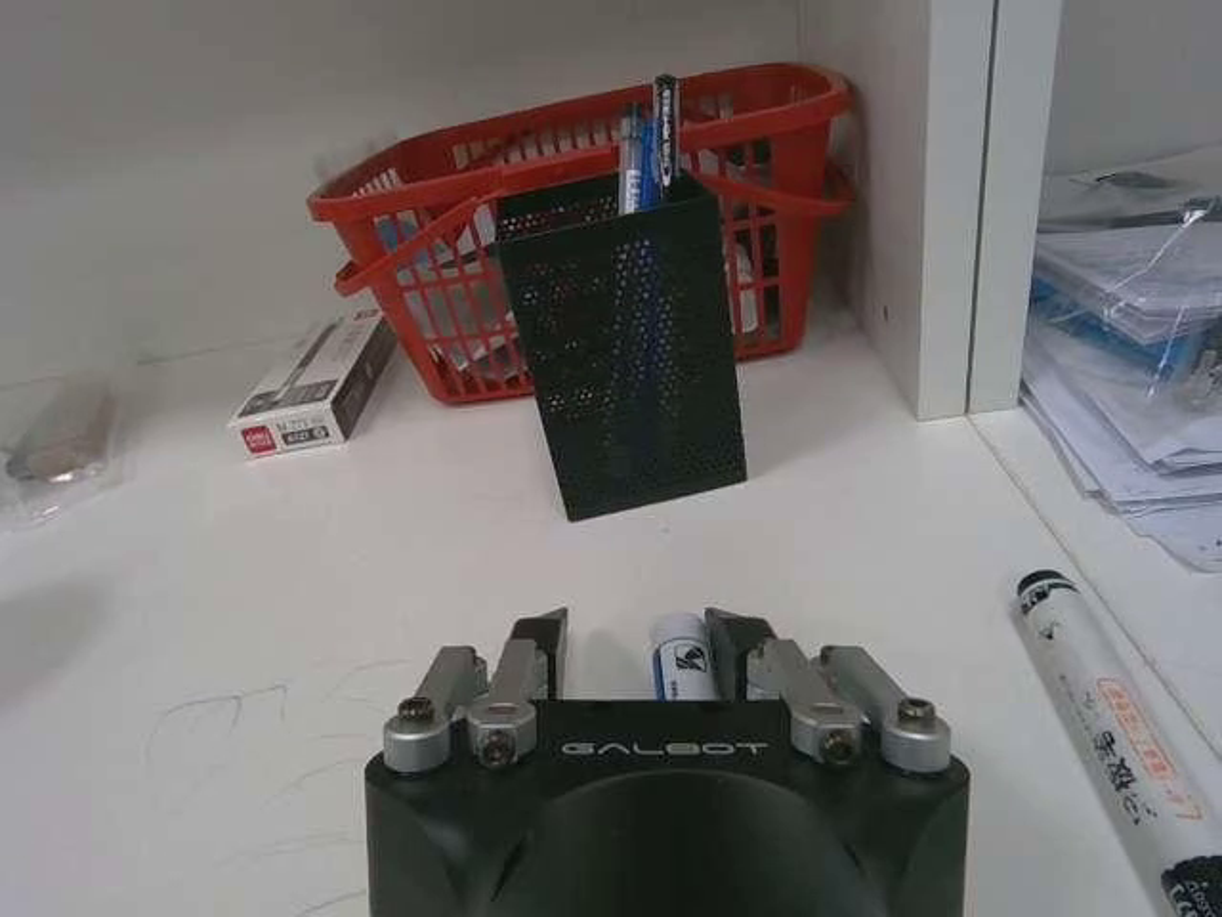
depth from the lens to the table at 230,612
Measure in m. 0.284 metres
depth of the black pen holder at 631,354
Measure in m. 0.257 metres
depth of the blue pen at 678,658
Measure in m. 0.204 metres
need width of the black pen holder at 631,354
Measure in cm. 7.0 centimetres
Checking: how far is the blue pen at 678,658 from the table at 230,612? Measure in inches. 7.2 inches
